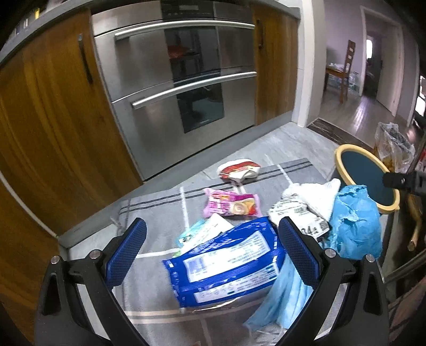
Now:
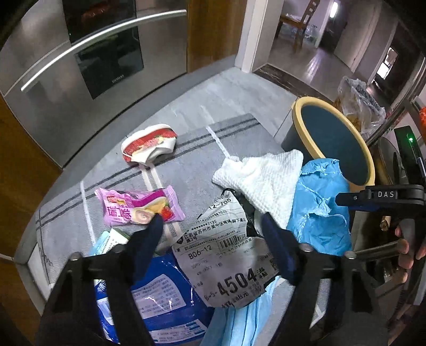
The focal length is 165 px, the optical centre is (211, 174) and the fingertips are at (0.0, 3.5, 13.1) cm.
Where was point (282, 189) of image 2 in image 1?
[326, 201]
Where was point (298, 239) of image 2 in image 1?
[333, 235]
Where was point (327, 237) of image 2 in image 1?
[361, 240]
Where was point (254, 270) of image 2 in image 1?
[311, 228]
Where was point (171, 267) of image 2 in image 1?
[264, 225]
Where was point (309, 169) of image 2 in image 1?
[345, 191]
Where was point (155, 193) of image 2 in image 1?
[248, 195]
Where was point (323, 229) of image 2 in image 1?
[357, 235]
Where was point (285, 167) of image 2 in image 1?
[327, 187]
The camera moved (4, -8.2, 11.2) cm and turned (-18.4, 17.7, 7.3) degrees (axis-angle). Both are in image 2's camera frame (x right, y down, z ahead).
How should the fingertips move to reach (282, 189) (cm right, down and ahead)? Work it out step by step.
In image 1: (326, 201)
Lens distortion: significant, but it mostly cancels in the depth
Corrected for the turn = (326, 201) rotated by (18.4, -17.7, -7.3) degrees = (262, 137)
Parallax in y = 137 - 189 = -52 px
Pixels from centre = 137 - 174 = -37 px
Depth = (focal length * move down - pixels from centre * move ahead) / parallax = (165 * (-8.2) - (-37) * 11.2) / (-52) = (-1353 - (-414.4)) / (-52) = -938.6 / (-52) = 18.1 cm
Right of the camera: about 8.4 cm
Down from the camera: about 1.8 cm
From the fingertips = (right, down, depth) - fingertips = (8.4, 1.8, 18.1) - (0.0, 3.5, 13.1) = (8.4, -1.7, 5.0) cm
Between the fingers? no
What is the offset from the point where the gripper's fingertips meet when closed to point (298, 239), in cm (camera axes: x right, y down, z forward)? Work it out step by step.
In image 1: (333, 235)
Lens distortion: significant, but it mostly cancels in the depth
Corrected for the turn = (333, 235) rotated by (18.4, -17.7, -7.3) degrees = (266, 165)
Parallax in y = 165 - 239 = -74 px
Pixels from centre = 165 - 174 = -9 px
Depth = (focal length * move down - pixels from centre * move ahead) / parallax = (165 * (-8.2) - (-9) * 11.2) / (-74) = (-1353 - (-100.8)) / (-74) = -1252.2 / (-74) = 16.9 cm
Right of the camera: about 10.6 cm
Down from the camera: about 7.9 cm
From the fingertips = (right, down, depth) - fingertips = (10.6, 7.9, 16.9) - (0.0, 3.5, 13.1) = (10.6, 4.4, 3.8) cm
Between the fingers? no
